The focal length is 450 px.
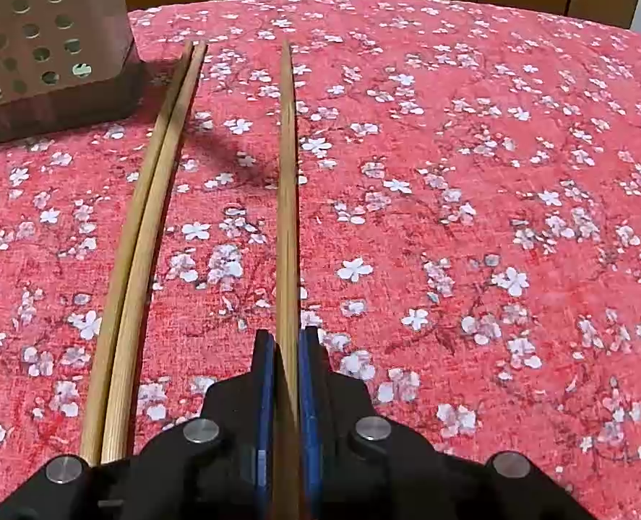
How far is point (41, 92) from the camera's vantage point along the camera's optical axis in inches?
7.05

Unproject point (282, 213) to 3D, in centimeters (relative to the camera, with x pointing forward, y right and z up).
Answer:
(15.9, -1.3, 1.7)

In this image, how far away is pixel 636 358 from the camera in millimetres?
126

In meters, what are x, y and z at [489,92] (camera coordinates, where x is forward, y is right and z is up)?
(0.218, 0.093, 0.089)

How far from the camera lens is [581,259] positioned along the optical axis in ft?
0.497

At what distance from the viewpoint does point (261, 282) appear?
145 millimetres

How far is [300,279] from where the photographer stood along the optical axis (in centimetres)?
14.7

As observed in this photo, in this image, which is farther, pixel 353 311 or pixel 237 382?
pixel 353 311

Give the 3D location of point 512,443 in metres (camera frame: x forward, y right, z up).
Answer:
(0.113, 0.056, -0.053)

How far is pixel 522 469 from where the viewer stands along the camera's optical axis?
69 millimetres

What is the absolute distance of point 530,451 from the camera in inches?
4.39

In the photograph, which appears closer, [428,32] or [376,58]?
[376,58]

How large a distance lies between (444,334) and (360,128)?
10.4cm

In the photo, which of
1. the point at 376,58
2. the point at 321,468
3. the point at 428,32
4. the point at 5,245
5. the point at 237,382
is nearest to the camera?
the point at 321,468

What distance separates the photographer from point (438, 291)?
144 mm

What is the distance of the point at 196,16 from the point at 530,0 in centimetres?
144.5

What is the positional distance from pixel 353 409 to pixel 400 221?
0.287 ft

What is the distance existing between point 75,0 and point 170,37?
112 millimetres

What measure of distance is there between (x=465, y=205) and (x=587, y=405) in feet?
0.289

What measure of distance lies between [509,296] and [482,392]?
0.037 meters

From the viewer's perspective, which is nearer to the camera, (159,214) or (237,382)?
(237,382)

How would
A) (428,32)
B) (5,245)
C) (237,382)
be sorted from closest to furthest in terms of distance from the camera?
(237,382) → (5,245) → (428,32)

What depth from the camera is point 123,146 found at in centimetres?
18.7
